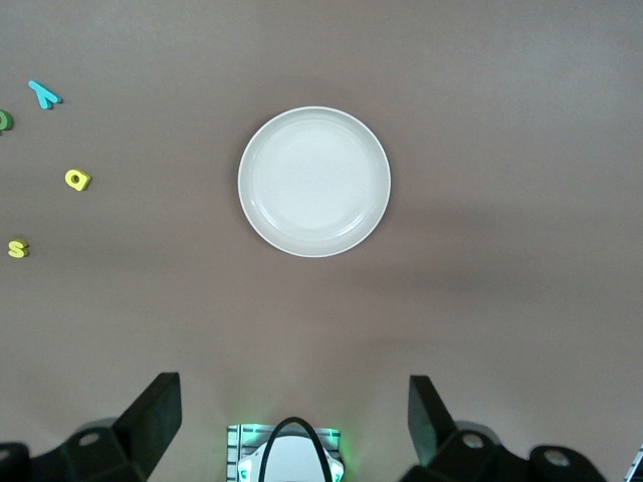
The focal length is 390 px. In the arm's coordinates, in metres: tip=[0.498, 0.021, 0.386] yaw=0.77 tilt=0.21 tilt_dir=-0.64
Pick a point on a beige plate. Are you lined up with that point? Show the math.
Beige plate: pixel (315, 183)
Where the gripper would land: (303, 197)
Gap right in the image ≈ 0.017 m
Gap up in the image ≈ 0.018 m
Image right, in the arm's axes = (cos(yaw), sin(yaw)) = (cos(0.77), sin(0.77)) = (0.718, 0.696)
Image up, in the arm's axes = (-sin(yaw), cos(yaw)) = (-0.696, 0.718)
Move = gap right × image right + gap up × image up = 0.017 × (0.718, 0.696) + 0.018 × (-0.696, 0.718) = (0.000, 0.025) m
New position = tip + move = (0.498, 0.021) + (0.000, 0.025) = (0.498, 0.046) m
Distance to move = √(0.000² + 0.025²) = 0.025 m
Lined up (within 0.02 m)? 0.025 ≥ 0.02, so no
